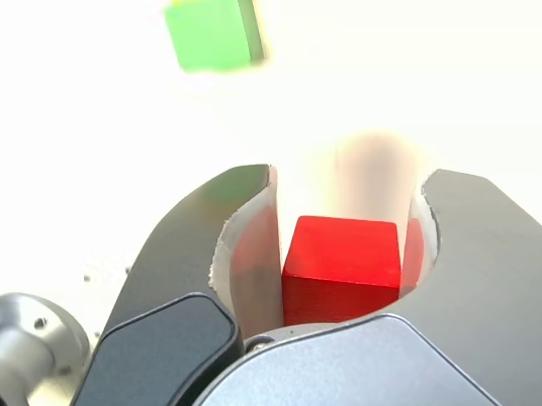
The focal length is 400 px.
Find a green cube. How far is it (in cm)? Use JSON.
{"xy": [213, 27], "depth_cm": 20.4}
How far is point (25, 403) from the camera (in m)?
0.324
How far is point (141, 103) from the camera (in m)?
0.265
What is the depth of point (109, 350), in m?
0.067
